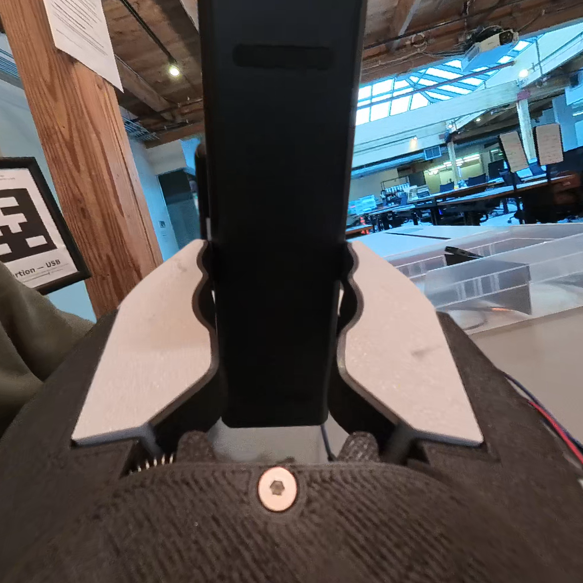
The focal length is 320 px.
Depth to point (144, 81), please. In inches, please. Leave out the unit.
165.1
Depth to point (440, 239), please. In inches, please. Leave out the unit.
42.4
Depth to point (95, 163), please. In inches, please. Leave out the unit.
32.9
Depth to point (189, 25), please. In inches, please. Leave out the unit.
135.0
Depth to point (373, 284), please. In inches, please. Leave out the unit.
4.0
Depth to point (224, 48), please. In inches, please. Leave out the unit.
3.5
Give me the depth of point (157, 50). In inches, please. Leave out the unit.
145.9
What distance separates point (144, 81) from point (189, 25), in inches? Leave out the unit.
46.6
